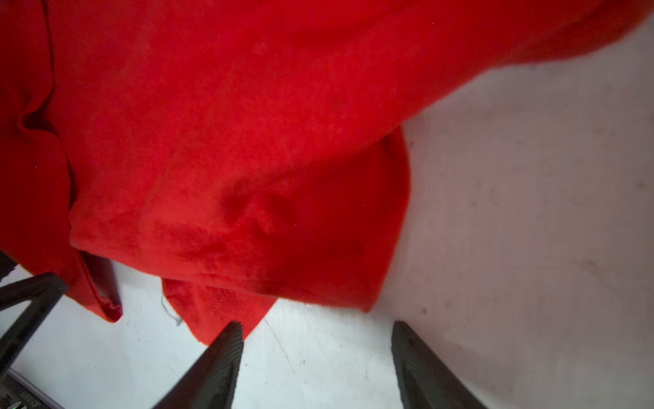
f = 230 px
Question: Pick the nearer of the point at (283, 349) and the point at (542, 299).
Answer: the point at (542, 299)

Question: Find the distance between the point at (567, 271) and the camera. A rough figure will do.
Answer: 7 centimetres

Question: Estimate the true distance between the point at (392, 219) and the point at (567, 271). A rough figure will do.
Answer: 5 centimetres

